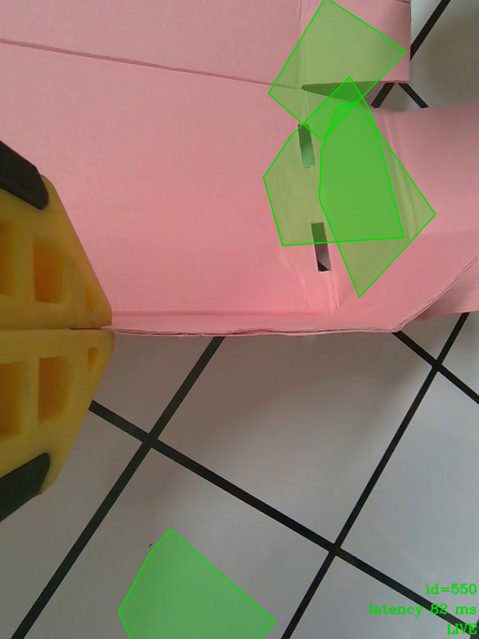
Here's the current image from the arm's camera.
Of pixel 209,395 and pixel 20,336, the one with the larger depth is pixel 209,395.
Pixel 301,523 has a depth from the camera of 173mm.
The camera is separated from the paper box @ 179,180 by 144mm.
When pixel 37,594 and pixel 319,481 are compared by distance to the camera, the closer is pixel 37,594.
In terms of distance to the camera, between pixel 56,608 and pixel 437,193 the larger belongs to pixel 437,193.
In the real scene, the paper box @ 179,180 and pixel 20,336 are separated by 103mm, point to point.
